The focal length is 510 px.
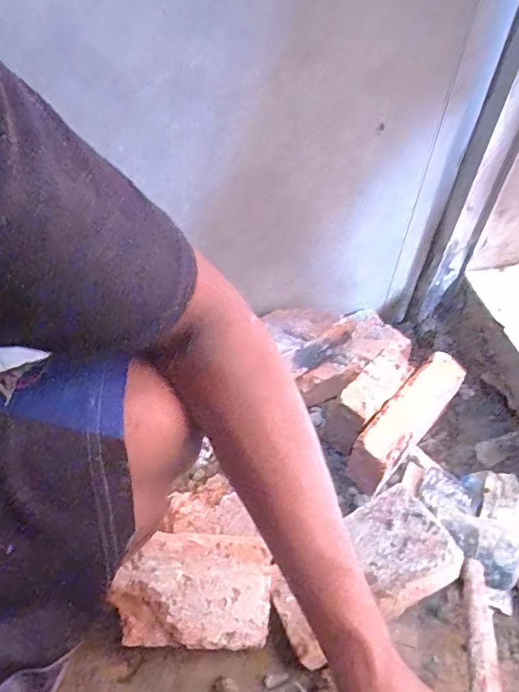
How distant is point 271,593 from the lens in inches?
21.58

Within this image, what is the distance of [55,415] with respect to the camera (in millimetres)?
309

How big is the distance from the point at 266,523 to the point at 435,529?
0.996ft

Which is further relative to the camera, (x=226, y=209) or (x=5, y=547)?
(x=226, y=209)

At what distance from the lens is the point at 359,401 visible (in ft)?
2.099

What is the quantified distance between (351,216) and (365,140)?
0.137 m

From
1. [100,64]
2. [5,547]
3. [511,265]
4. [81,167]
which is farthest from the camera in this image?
[511,265]

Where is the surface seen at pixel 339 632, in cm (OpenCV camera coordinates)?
(4.4, 15.8, 28.4)

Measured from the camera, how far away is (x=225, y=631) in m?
0.510

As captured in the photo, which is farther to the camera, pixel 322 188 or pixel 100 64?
pixel 322 188

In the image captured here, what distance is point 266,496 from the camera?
309 millimetres

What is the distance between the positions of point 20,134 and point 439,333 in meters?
0.747

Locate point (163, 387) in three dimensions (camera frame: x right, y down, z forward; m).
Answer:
(-0.060, 0.026, 0.321)

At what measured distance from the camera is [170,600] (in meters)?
0.507

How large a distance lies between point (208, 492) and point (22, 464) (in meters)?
0.345

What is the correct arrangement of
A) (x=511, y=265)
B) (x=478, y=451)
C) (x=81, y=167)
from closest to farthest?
(x=81, y=167) < (x=478, y=451) < (x=511, y=265)

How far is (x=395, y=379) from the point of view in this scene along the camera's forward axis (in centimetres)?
68.0

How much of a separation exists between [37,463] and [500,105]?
62.4cm

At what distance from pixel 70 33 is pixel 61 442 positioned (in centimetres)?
44.1

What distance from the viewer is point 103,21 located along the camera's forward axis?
50.2 cm

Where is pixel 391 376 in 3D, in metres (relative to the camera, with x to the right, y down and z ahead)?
(0.176, 0.041, 0.683)

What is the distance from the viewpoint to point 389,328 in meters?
0.820

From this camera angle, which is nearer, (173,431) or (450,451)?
(173,431)
